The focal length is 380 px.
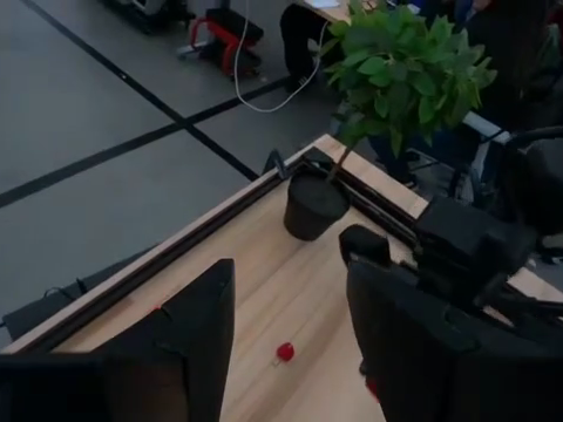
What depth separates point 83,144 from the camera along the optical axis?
1949mm

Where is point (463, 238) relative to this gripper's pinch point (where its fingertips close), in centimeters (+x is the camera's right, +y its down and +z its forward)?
(12.3, -0.1, 16.1)

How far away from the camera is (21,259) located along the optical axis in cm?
141.3

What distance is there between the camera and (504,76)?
1.80 m

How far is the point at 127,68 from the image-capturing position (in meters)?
2.59

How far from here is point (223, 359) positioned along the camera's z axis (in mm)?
89

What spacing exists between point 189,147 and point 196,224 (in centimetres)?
162.2

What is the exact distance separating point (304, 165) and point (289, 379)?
0.49 m

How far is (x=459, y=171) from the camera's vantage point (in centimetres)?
200.9

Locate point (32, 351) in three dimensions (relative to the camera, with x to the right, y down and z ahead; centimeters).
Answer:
(-31.8, 17.9, 45.9)

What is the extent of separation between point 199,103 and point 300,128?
0.73 metres

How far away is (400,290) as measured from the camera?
86 mm

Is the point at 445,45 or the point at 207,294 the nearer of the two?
the point at 207,294

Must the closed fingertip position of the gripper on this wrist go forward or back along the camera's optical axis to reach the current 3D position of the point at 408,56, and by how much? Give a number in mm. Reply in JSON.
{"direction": "forward", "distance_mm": 354}

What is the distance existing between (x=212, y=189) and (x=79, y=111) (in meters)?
0.93

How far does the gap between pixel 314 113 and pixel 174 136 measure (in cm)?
118.7

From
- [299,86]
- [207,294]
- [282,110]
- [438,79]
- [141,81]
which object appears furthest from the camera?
[299,86]

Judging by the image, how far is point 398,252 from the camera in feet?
2.70

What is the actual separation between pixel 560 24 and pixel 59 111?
273.1 cm

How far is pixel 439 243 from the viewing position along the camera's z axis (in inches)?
11.15

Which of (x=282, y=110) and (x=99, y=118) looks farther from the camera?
(x=282, y=110)

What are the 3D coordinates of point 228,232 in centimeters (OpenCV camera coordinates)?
(-10.2, 4.1, 71.0)

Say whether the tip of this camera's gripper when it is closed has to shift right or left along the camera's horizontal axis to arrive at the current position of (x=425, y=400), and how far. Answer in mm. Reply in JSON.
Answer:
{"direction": "right", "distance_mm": 23}

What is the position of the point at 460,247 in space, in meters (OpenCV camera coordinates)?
(0.122, 0.025, 0.267)

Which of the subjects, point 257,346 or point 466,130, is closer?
point 257,346

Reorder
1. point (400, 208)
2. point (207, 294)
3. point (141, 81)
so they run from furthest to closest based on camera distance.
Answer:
point (141, 81) > point (400, 208) > point (207, 294)

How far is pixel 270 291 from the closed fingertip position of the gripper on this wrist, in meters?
0.55
